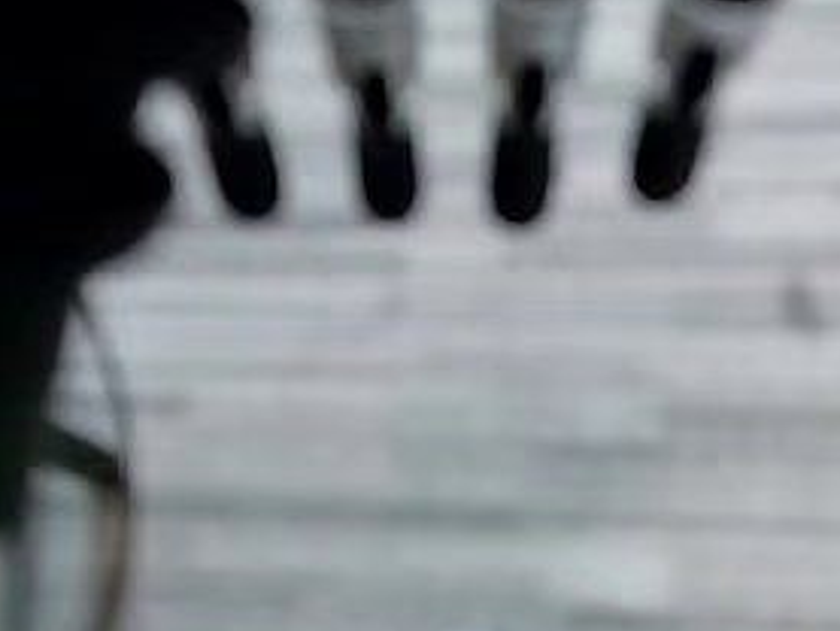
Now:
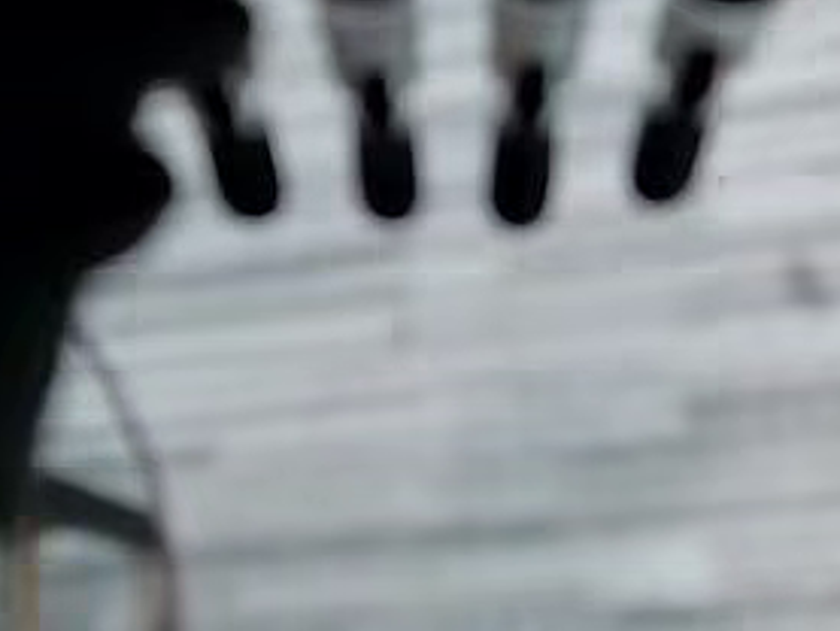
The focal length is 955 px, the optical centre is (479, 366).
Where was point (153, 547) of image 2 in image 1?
[115, 490]
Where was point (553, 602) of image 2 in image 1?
[505, 592]
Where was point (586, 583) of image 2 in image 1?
[540, 578]
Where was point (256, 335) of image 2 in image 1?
[242, 288]
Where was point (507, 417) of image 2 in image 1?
[484, 402]
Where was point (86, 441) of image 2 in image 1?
hidden
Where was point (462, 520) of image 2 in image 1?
[425, 499]
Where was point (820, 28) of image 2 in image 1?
out of view
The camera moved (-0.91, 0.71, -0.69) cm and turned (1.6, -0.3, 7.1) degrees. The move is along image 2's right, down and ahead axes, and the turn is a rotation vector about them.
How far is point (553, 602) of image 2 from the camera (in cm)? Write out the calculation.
Match in image 1: (505, 592)
Lens distortion: small
Corrected for the turn = (505, 592) rotated by (-1.6, 0.3, -7.1) degrees = (540, 615)
Parallax in x = 540 − 553 = -13 px
Pixels from centre = 540 − 479 = 61 px
Depth = (focal length × move right − pixels from centre × move ahead) / parallax = (955 × (-0.91) − 61 × (-0.69)) / (-13) = (-869.05 − (-42.09)) / (-13) = -826.96 / (-13) = 63.6 cm
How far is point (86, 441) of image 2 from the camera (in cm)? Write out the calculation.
Match in image 1: hidden, so can't triangulate
Estimated depth ≈ 72.4 cm
